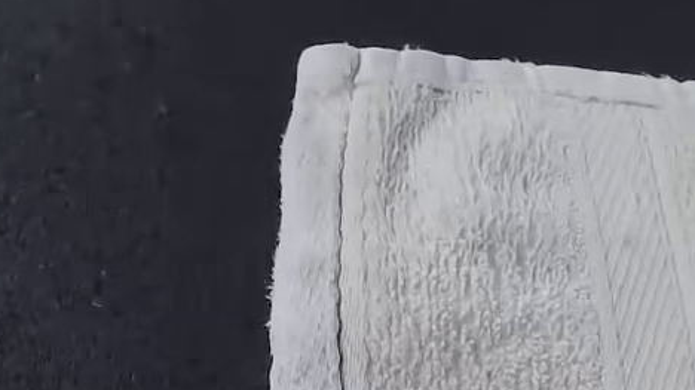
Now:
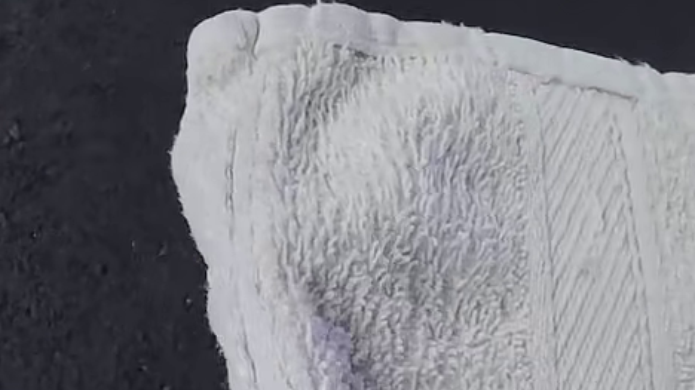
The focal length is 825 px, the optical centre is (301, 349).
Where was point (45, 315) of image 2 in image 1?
[187, 247]
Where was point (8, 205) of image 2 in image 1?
[158, 166]
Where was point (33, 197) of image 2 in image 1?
[179, 161]
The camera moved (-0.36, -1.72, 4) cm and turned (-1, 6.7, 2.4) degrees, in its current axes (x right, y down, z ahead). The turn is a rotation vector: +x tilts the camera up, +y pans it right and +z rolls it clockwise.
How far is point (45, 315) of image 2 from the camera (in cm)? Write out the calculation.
Match in image 1: (187, 247)
Lens distortion: too large to triangulate
Estimated depth ≈ 12.3 cm
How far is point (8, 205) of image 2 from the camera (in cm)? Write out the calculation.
Match in image 1: (158, 166)
Lens distortion: too large to triangulate
Estimated depth ≈ 12.9 cm
